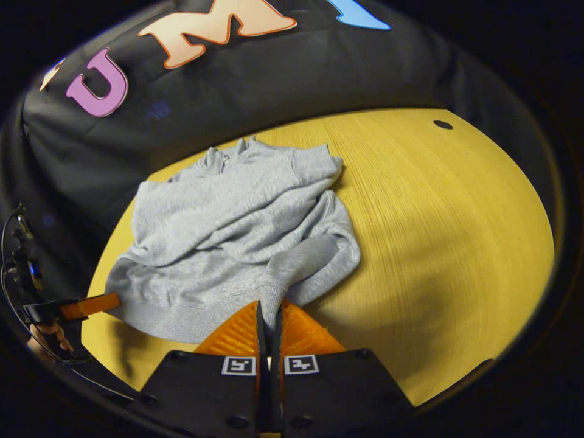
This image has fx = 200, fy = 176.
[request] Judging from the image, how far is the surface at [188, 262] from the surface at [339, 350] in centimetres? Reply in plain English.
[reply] The Euclidean distance from the surface at [188, 262] to the surface at [339, 350] measures 22.6 cm.
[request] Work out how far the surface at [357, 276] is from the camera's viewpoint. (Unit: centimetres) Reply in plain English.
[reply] Along the camera's viewing axis, the surface at [357, 276] is 19.0 cm out.
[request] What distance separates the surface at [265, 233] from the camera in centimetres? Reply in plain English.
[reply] Along the camera's viewing axis, the surface at [265, 233] is 21.9 cm out.
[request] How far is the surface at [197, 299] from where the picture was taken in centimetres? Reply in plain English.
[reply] The scene depth at the surface at [197, 299] is 19.5 cm.
